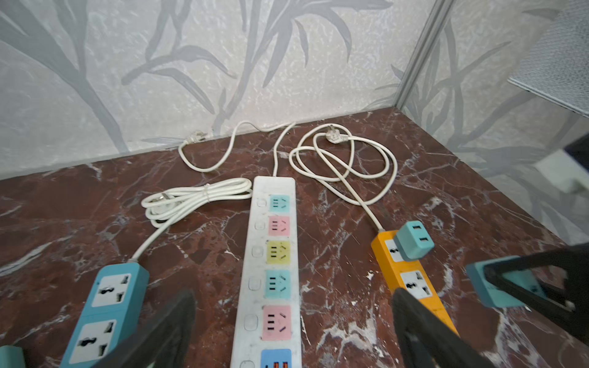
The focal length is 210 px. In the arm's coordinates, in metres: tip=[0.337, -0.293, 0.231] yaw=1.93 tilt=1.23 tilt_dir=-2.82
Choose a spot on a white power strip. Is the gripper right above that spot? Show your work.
White power strip: at (267, 338)
Where the gripper would land: (273, 357)
Error right in the picture ≈ -0.009 m
Error up in the picture ≈ 0.016 m
Picture right, in the arm's axes = (cos(yaw), sin(yaw)) = (cos(1.93), sin(1.93)) = (-0.352, 0.936)
Picture up, in the arm's axes = (-sin(yaw), cos(yaw)) = (-0.936, -0.352)
Move = error right * picture right + error up * picture up = -0.009 * (-0.352, 0.936) + 0.016 * (-0.936, -0.352) = (-0.012, -0.014) m
New position = tip + move = (0.337, -0.293) + (-0.012, -0.014) = (0.325, -0.307) m
Length of the move = sqrt((-0.012)^2 + (-0.014)^2) = 0.018 m
Lined up (within 0.02 m)? 0.018 < 0.02, so yes
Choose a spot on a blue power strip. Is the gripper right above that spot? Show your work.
Blue power strip: at (107, 322)
Where the gripper would land: (273, 357)
Error right in the picture ≈ -0.194 m
Error up in the picture ≈ 0.030 m
Picture right, in the arm's axes = (cos(yaw), sin(yaw)) = (cos(1.93), sin(1.93)) = (-0.352, 0.936)
Picture up, in the arm's axes = (-sin(yaw), cos(yaw)) = (-0.936, -0.352)
Move = error right * picture right + error up * picture up = -0.194 * (-0.352, 0.936) + 0.030 * (-0.936, -0.352) = (0.040, -0.192) m
New position = tip + move = (0.337, -0.293) + (0.040, -0.192) = (0.377, -0.485) m
Length of the move = sqrt(0.040^2 + (-0.192)^2) = 0.196 m
Lined up (within 0.02 m)? 0.196 >= 0.02, so no
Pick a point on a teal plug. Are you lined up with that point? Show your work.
Teal plug: at (412, 239)
Where the gripper would land: (273, 357)
Error right in the picture ≈ 0.190 m
Error up in the picture ≈ 0.119 m
Picture right, in the arm's axes = (cos(yaw), sin(yaw)) = (cos(1.93), sin(1.93)) = (-0.352, 0.936)
Picture up, in the arm's axes = (-sin(yaw), cos(yaw)) = (-0.936, -0.352)
Move = error right * picture right + error up * picture up = 0.190 * (-0.352, 0.936) + 0.119 * (-0.936, -0.352) = (-0.178, 0.136) m
New position = tip + move = (0.337, -0.293) + (-0.178, 0.136) = (0.159, -0.157) m
Length of the move = sqrt((-0.178)^2 + 0.136^2) = 0.224 m
Lined up (within 0.02 m)? 0.224 >= 0.02, so no
